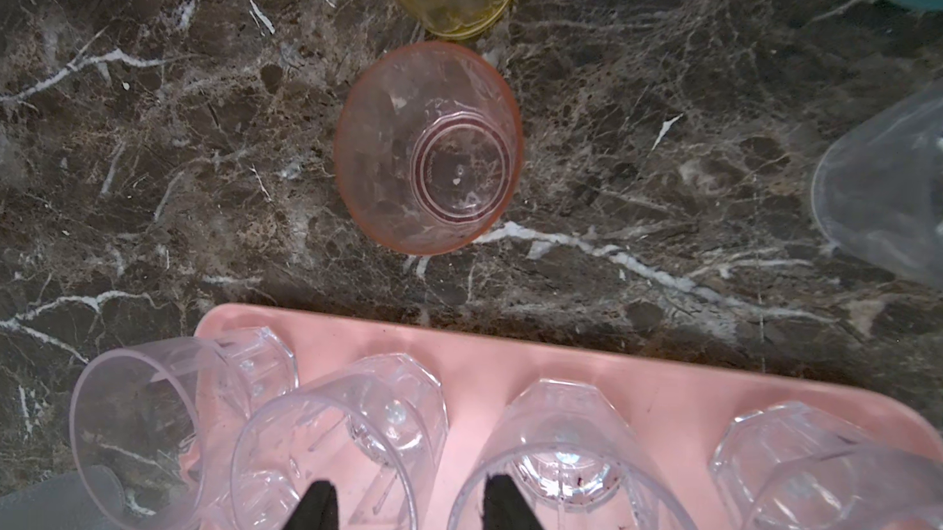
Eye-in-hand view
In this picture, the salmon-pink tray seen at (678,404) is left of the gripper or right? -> right
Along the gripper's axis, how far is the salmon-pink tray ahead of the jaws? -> about 0.091 metres
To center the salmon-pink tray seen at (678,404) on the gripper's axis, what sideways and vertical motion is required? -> 0.130 metres to the right; 0.065 metres down
